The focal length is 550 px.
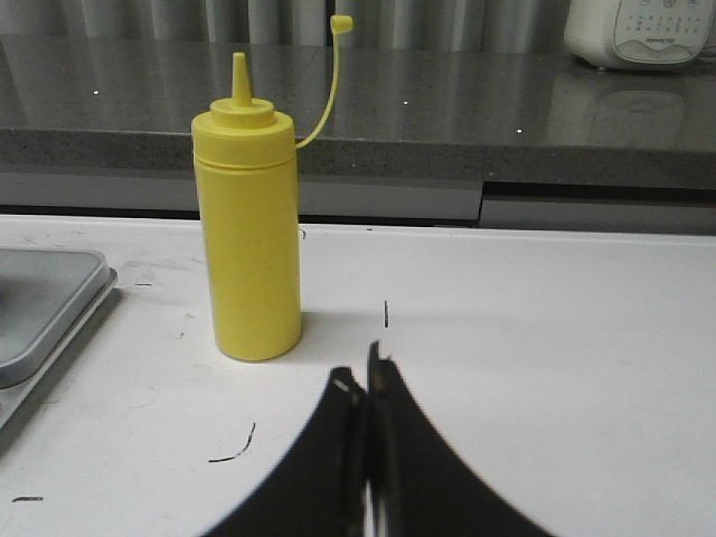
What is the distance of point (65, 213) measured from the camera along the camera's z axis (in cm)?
60.1

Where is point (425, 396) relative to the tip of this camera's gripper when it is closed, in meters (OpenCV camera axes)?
(0.044, 0.060, 0.245)

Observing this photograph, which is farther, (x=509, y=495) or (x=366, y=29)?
(x=366, y=29)

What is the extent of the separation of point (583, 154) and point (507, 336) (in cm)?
22.2

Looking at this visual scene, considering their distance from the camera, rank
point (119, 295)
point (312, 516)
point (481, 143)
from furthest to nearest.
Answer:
point (481, 143) > point (119, 295) > point (312, 516)

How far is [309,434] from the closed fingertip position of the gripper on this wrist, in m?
0.033

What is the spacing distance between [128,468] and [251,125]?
203 mm

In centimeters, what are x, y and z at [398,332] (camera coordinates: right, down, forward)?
(3.4, 5.9, 42.3)

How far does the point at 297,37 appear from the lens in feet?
3.621

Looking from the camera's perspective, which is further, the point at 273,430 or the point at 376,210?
the point at 376,210

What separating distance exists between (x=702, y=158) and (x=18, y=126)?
66.6cm

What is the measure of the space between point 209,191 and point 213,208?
0.010m

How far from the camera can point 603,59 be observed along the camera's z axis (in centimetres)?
88.4

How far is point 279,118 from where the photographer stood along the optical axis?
1.120 feet

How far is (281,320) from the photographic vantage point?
38.2 cm

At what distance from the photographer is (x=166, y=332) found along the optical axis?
1.359 feet

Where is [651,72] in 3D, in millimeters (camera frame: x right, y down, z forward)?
(490, -302, 916)

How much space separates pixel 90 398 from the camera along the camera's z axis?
1.153ft

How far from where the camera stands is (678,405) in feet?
1.180

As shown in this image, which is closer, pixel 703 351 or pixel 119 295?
pixel 703 351

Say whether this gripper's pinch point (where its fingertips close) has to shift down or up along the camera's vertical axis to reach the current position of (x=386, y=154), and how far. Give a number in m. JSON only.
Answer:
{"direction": "up", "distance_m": 0.132}

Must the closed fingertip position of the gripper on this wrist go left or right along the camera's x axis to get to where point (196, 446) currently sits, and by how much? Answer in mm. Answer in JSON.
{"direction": "left", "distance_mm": 94}

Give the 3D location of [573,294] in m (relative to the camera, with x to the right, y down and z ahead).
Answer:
(0.189, 0.034, 0.477)

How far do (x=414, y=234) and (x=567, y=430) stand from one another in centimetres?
27.5

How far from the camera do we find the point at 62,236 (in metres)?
0.547

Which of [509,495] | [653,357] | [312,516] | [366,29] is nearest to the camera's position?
[312,516]

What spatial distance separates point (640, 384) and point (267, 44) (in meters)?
0.954
